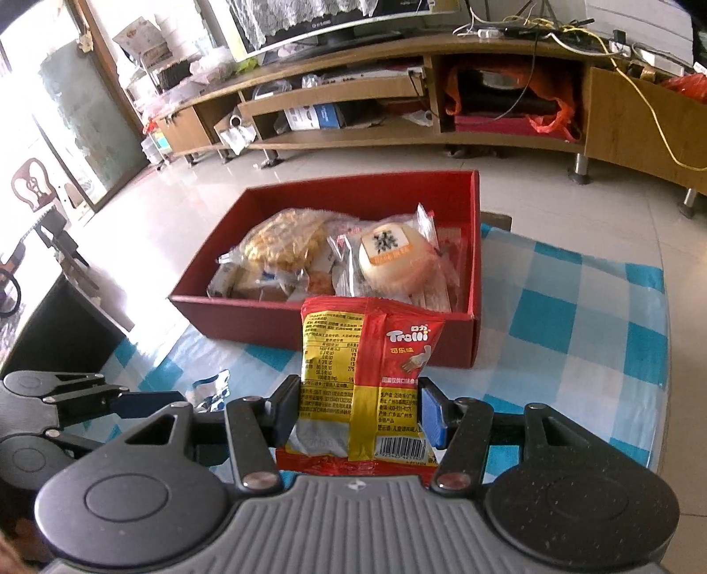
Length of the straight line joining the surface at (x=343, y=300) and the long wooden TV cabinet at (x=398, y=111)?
1029 mm
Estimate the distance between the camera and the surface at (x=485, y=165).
858 mm
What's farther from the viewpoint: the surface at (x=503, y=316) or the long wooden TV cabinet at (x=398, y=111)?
the long wooden TV cabinet at (x=398, y=111)
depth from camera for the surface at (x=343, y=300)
160 mm
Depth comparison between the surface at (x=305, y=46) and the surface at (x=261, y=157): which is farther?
the surface at (x=261, y=157)
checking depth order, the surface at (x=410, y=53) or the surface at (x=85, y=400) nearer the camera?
the surface at (x=85, y=400)
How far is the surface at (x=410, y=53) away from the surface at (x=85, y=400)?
902 mm
